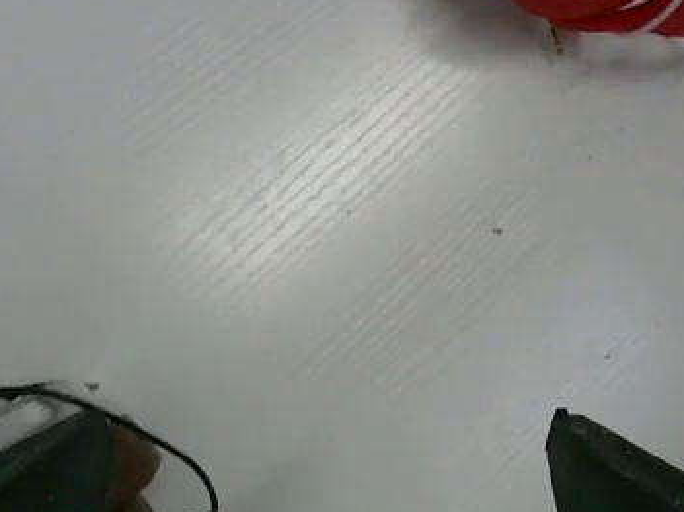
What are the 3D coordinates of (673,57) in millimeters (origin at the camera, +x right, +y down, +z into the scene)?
(164, -98, 383)

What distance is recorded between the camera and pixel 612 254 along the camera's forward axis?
0.36m

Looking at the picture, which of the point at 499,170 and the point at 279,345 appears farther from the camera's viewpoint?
the point at 499,170

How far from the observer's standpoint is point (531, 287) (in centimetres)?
35.2

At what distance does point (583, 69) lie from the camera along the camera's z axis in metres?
0.37

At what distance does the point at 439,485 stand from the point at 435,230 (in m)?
0.11

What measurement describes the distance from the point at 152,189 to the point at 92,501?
19.6 centimetres

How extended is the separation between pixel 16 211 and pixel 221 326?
3.60 inches

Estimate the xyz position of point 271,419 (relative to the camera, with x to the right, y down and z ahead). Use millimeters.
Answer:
(-30, 69, 319)

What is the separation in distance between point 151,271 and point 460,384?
0.470 ft

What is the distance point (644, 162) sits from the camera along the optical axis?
0.37 meters

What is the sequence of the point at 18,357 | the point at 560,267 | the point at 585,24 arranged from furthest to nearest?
the point at 560,267, the point at 585,24, the point at 18,357

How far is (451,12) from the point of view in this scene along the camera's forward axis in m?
0.36

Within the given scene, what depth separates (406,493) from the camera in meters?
0.33

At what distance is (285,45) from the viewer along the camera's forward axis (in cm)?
33.8

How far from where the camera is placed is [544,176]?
360 mm

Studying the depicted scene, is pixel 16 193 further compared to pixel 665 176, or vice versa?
pixel 665 176

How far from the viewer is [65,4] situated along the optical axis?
1.047 feet

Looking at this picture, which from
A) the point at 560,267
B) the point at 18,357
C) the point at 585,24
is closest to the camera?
the point at 18,357

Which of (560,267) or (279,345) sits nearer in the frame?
(279,345)

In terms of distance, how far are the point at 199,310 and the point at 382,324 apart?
79mm

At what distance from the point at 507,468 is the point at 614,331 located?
3.31 inches

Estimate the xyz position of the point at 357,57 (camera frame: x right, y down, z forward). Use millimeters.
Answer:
(7, -86, 345)
